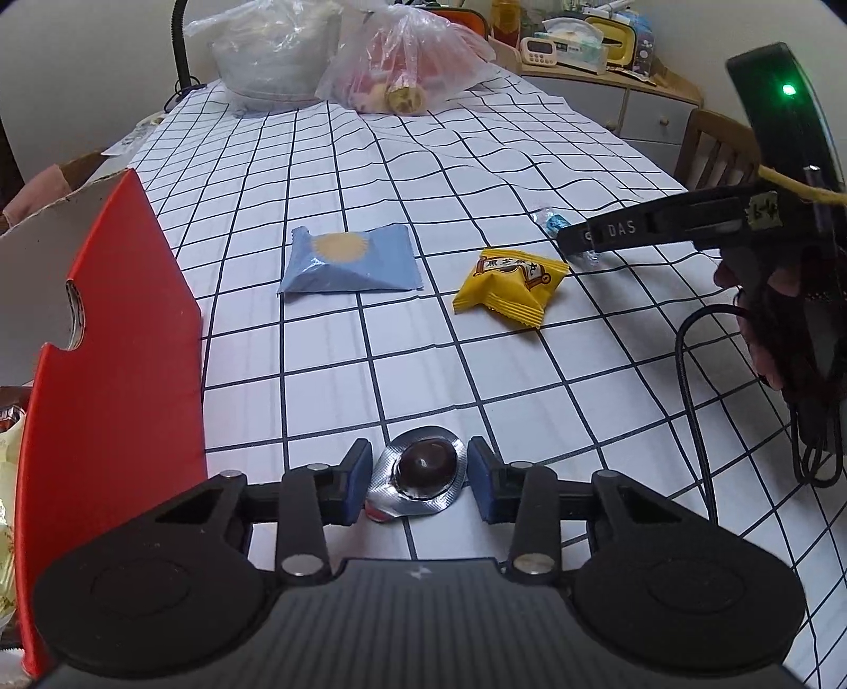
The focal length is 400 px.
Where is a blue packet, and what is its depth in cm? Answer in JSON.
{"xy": [375, 259], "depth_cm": 24.0}
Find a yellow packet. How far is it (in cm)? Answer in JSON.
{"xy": [516, 283], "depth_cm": 20.3}
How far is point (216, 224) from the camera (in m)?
0.297
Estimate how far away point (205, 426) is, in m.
0.179
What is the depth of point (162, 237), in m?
0.172
